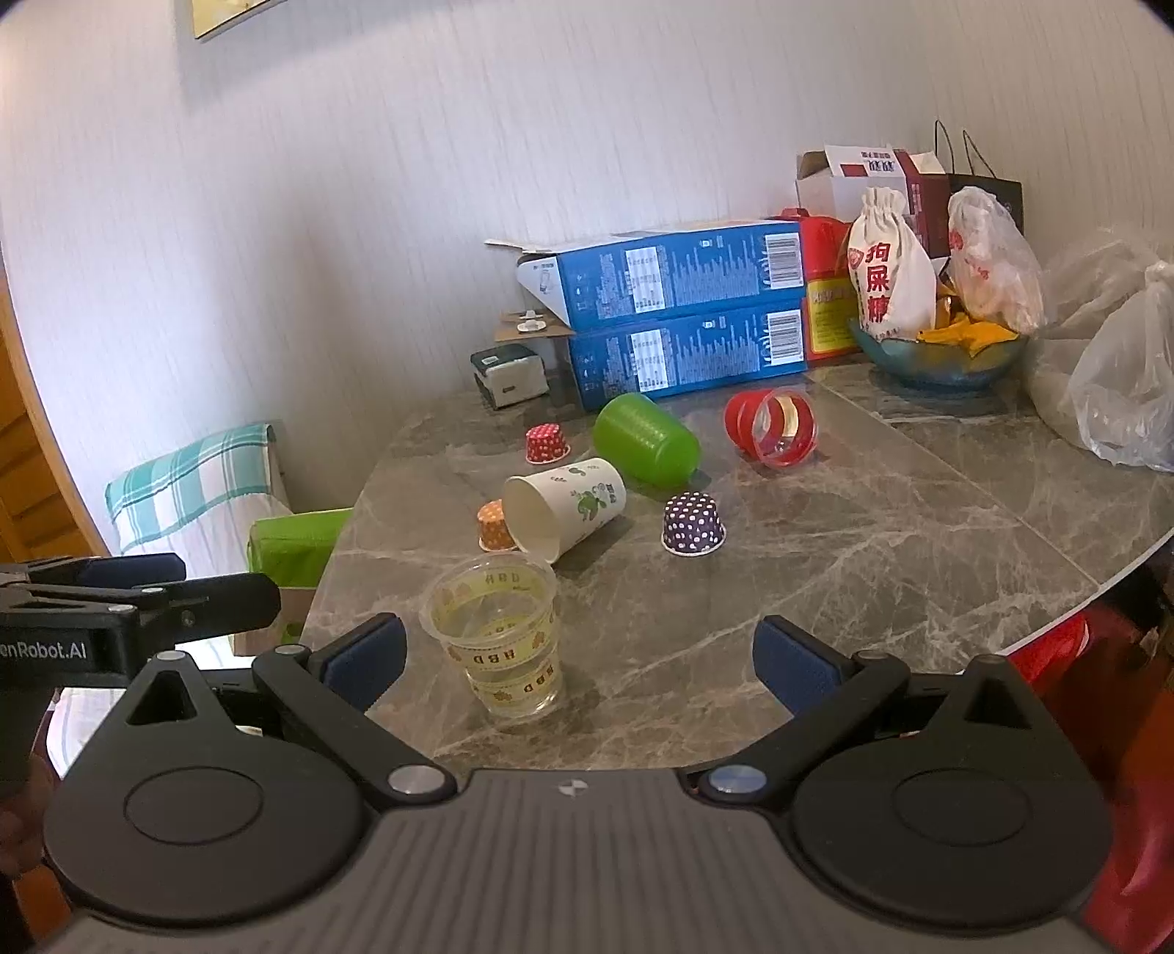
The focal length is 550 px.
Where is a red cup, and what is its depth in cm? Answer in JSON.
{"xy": [771, 426], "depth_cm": 46.3}
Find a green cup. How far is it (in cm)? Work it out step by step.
Location: (646, 439)
Endpoints: (603, 408), (689, 481)
Size in pixels = √((689 − 603)² + (481 − 408)²) = 113 px
True size ≈ 10.4 cm
Depth = focal length × true size / size in pixels = 550 × 10.4 / 113 = 50.6 cm
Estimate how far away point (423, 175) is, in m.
0.766
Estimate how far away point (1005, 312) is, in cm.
45.7
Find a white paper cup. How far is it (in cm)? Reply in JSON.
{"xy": [566, 507], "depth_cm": 40.2}
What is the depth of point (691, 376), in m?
0.691
